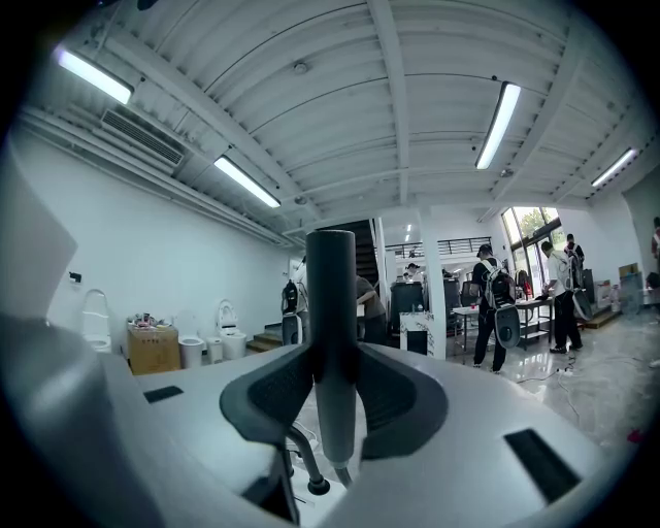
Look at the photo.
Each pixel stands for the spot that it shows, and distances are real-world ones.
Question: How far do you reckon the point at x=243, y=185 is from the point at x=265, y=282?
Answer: The distance separating the point at x=243, y=185 and the point at x=265, y=282 is roughly 2.65 metres.

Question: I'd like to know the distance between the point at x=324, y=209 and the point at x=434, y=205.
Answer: The 3D distance between the point at x=324, y=209 and the point at x=434, y=205 comes to 2.34 metres.

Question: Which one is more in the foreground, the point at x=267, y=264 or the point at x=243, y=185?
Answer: Of the point at x=243, y=185 and the point at x=267, y=264, the one nearer the lens is the point at x=243, y=185.

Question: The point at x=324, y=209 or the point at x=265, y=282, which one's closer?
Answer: Between the point at x=265, y=282 and the point at x=324, y=209, the one that comes first in depth is the point at x=324, y=209.

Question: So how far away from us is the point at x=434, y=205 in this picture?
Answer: Along the camera's viewing axis, the point at x=434, y=205 is 2.63 metres out.

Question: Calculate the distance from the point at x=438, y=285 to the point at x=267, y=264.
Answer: The Euclidean distance from the point at x=438, y=285 to the point at x=267, y=264 measures 4.03 metres.

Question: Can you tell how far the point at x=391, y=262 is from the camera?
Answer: From the viewpoint of this photo, the point at x=391, y=262 is 3.90 metres away.

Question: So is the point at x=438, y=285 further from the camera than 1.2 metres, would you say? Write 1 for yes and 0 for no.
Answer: 1

